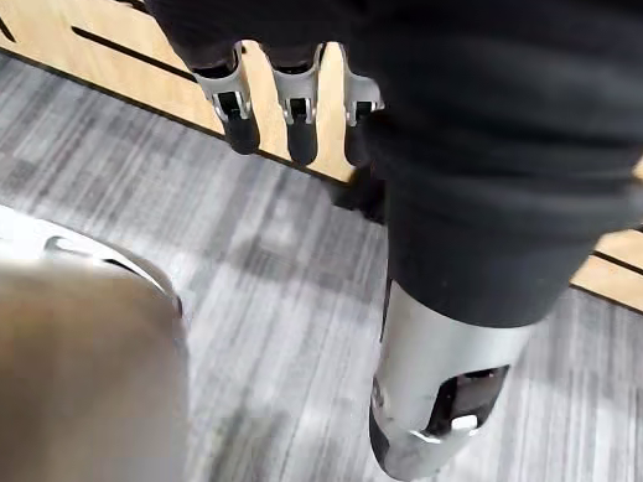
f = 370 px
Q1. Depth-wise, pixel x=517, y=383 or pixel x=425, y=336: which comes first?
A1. Pixel x=425, y=336.

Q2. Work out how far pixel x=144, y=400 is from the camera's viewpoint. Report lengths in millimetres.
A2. 148 mm.

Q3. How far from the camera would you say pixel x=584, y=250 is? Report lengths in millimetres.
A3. 66 mm.

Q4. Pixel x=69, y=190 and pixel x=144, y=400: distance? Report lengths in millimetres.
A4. 631 mm.

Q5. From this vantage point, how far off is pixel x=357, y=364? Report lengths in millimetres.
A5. 636 mm.

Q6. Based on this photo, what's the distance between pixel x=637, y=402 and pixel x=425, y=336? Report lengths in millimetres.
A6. 958 mm.

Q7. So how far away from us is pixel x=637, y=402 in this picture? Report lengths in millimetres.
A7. 733 mm.

